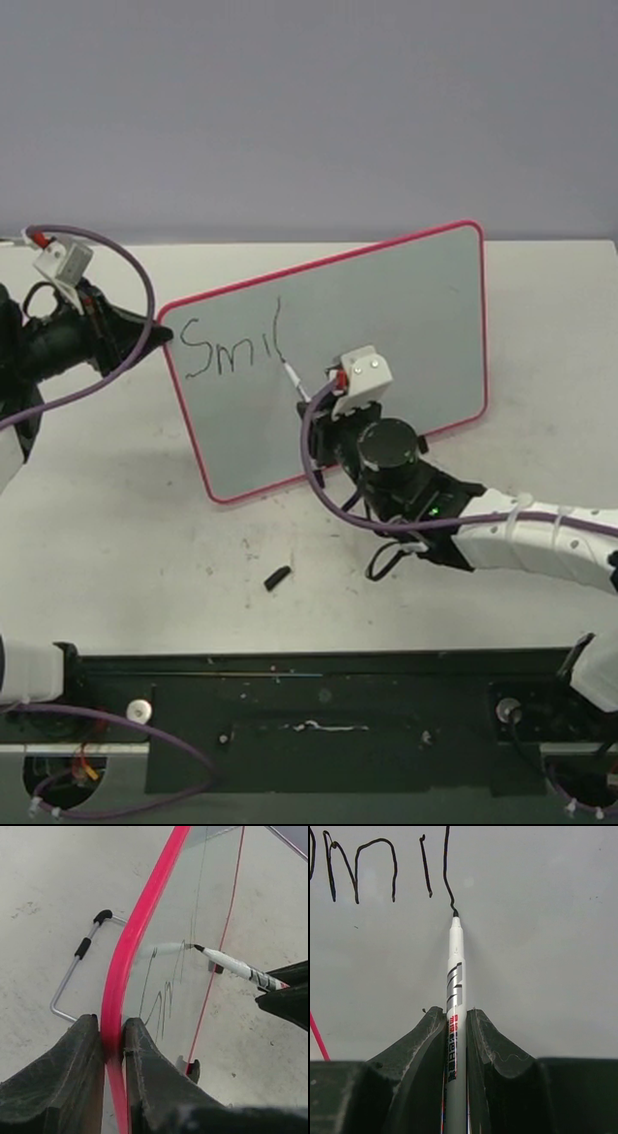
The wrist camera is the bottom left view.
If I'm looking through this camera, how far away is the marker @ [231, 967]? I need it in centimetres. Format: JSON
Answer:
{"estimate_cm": 29.1}
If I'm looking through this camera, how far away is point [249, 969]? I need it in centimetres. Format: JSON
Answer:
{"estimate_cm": 29.2}
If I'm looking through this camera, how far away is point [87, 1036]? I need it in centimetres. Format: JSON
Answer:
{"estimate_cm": 11.7}
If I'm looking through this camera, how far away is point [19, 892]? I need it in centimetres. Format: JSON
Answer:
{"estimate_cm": 48.1}
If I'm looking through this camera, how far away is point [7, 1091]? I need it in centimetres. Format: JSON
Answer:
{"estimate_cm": 7.9}
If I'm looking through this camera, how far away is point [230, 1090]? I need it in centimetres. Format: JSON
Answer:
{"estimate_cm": 46.5}
